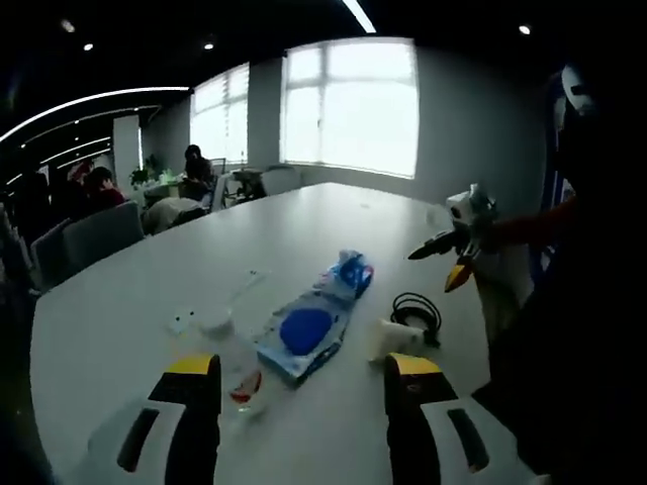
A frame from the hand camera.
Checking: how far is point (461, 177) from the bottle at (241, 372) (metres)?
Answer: It's about 2.41 m.
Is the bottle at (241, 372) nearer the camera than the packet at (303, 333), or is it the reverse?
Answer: The bottle is closer.
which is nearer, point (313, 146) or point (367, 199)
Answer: Point (367, 199) is nearer the lens.
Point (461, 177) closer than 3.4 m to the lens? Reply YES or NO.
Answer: YES
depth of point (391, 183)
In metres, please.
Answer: I'd estimate 2.22 m.
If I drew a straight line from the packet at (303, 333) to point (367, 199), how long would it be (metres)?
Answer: approx 1.15 m
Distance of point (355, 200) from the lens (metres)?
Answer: Depth: 1.27 m.
